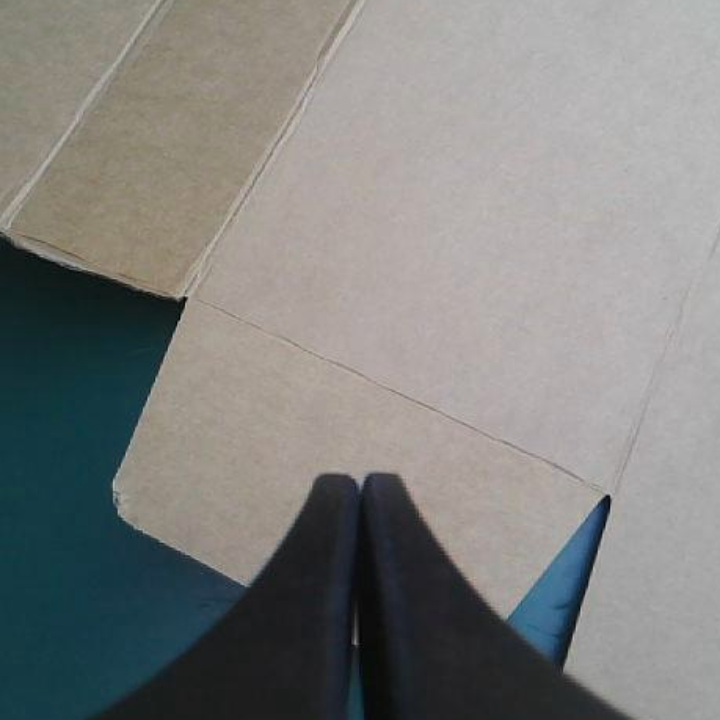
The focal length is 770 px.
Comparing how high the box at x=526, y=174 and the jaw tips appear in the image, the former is higher.
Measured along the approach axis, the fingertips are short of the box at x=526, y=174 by 23.1 centimeters.
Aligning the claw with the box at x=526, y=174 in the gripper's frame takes 7.4 centimeters right and 1.6 centimeters up.
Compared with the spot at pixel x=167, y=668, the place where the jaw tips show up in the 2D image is higher.
